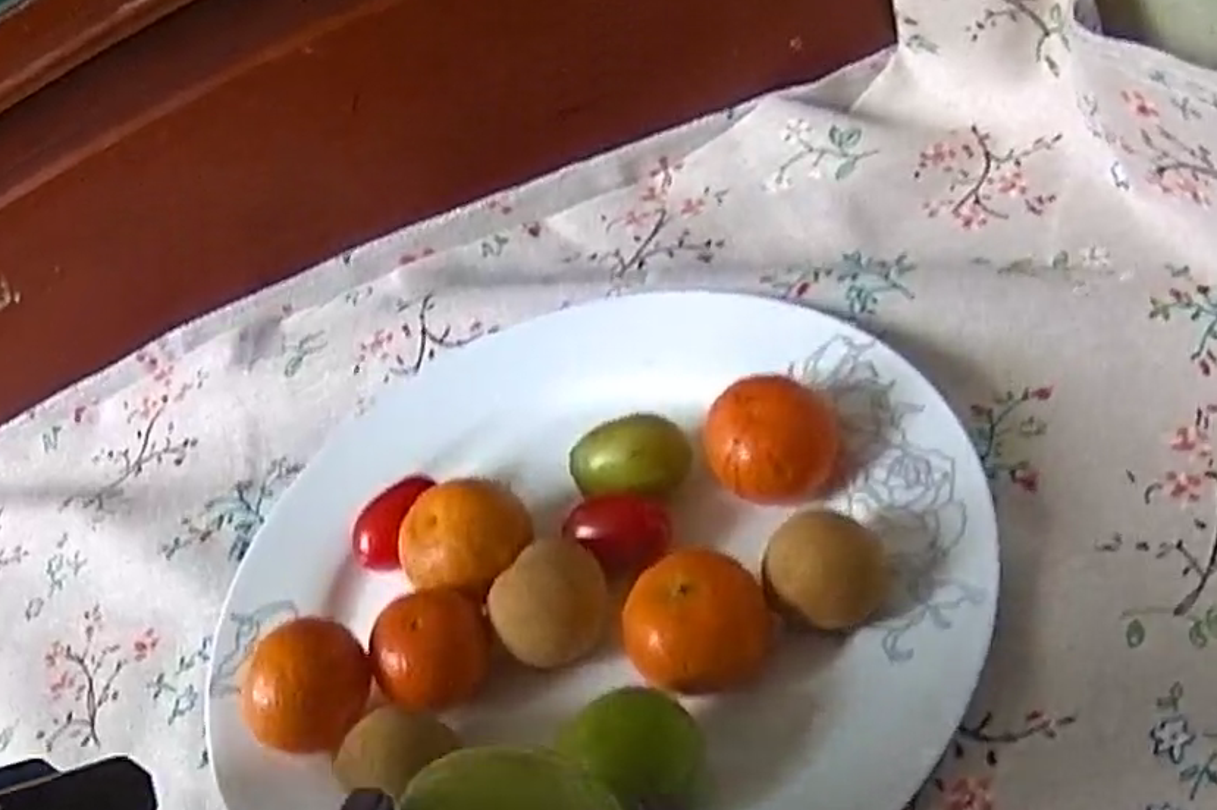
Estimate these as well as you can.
Going straight from the brown fruit @ column 549, row 602 to the fruit plate @ column 818, row 754 covers 7.1 cm.
Measured across, the brown fruit @ column 549, row 602 comes to 2.9 cm.
